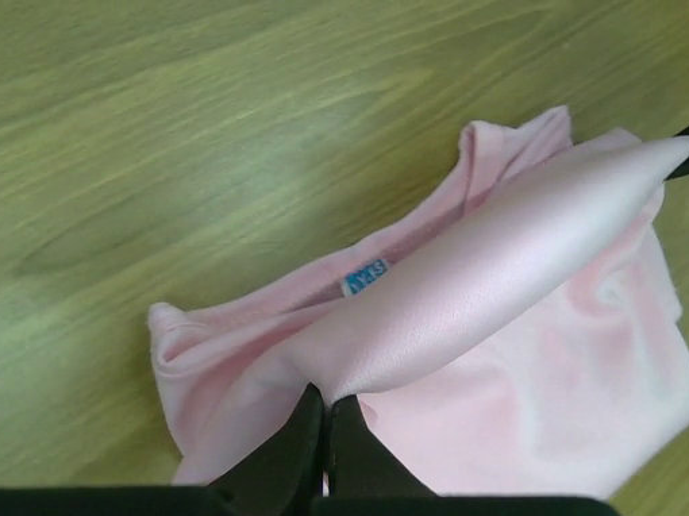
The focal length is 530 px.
The lateral offset of the cloth at (482, 330) from the gripper fingertips is 0.046 meters right.
The estimated depth of the cloth at (482, 330) from the camera is 0.164 meters.
